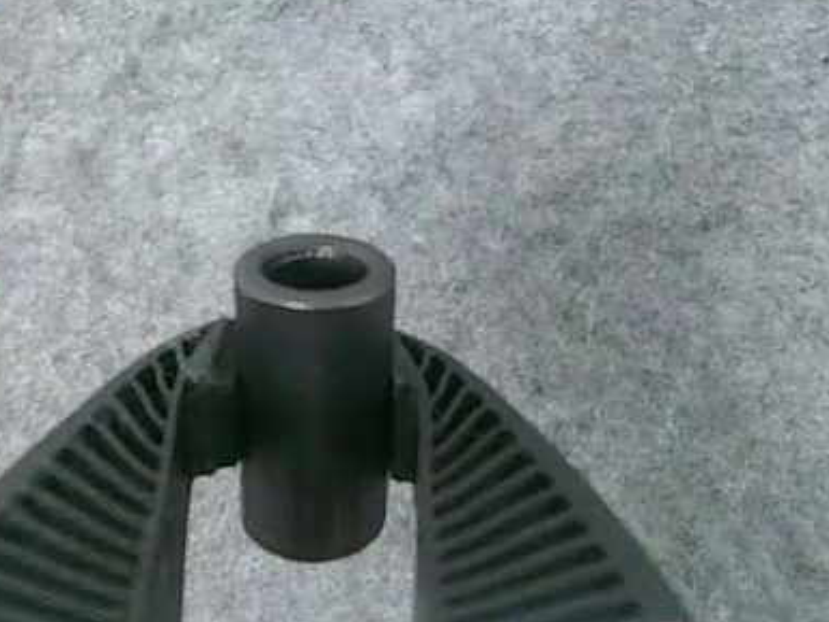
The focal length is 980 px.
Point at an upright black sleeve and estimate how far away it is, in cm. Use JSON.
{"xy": [313, 433], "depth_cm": 11.9}
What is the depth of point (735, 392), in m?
0.22
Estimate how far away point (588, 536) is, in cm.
9.2
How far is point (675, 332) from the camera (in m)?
0.23
